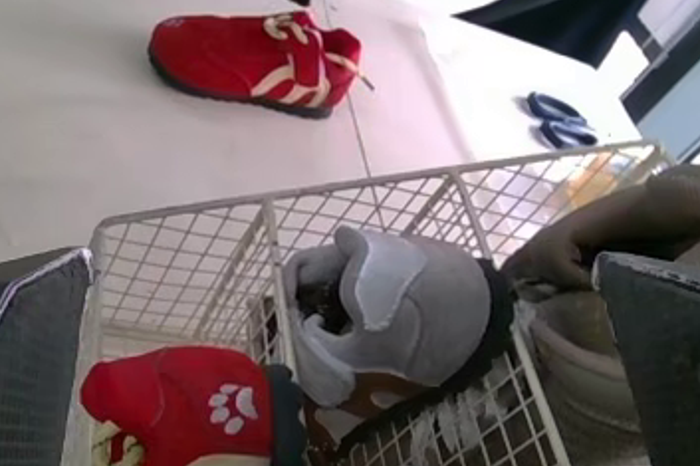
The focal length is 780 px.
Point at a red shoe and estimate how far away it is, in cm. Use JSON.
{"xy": [274, 62], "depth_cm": 58.7}
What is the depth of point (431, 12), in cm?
89.4
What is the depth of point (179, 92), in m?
0.592
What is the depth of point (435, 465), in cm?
30.2
